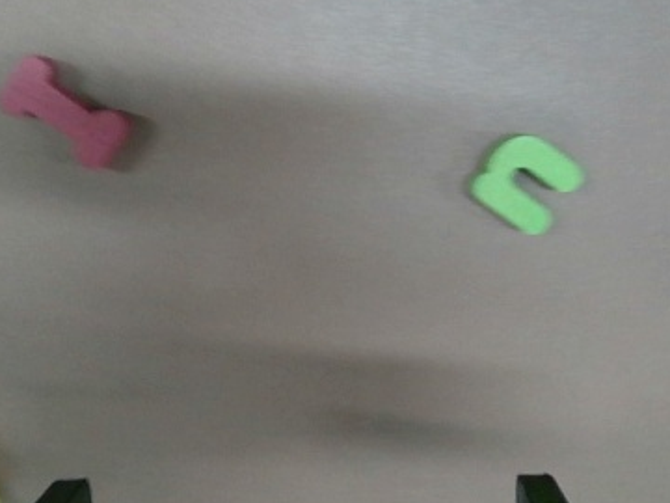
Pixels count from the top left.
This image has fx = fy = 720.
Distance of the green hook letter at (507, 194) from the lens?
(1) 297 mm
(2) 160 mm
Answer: 2
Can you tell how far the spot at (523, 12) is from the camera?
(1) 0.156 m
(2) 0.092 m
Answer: 1
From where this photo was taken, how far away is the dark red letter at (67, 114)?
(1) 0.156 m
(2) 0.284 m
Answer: 1
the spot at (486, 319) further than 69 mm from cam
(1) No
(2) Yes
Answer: 2
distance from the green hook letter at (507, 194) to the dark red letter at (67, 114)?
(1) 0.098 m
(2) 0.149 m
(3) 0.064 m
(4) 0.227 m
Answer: 1
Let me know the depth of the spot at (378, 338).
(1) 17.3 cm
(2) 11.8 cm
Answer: 1
